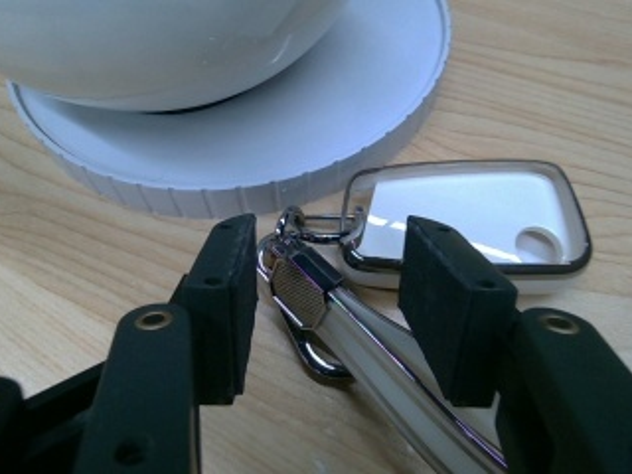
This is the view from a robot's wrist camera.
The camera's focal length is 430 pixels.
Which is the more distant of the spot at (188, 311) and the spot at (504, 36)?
spot at (504, 36)
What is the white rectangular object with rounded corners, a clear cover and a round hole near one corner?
A key fob or tag
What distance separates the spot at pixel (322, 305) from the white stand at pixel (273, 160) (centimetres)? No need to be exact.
5
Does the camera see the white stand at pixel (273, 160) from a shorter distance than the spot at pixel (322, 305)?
no
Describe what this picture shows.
Two black gripper jaws are open over a keychain with a metal clasp, a strap and a white tag, lying on a light wooden surface beside a round white base with a glossy white rounded object on it.
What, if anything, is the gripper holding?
Nothing clearly; its jaws are open around a keychain
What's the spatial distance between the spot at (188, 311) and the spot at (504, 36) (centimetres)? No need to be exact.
18
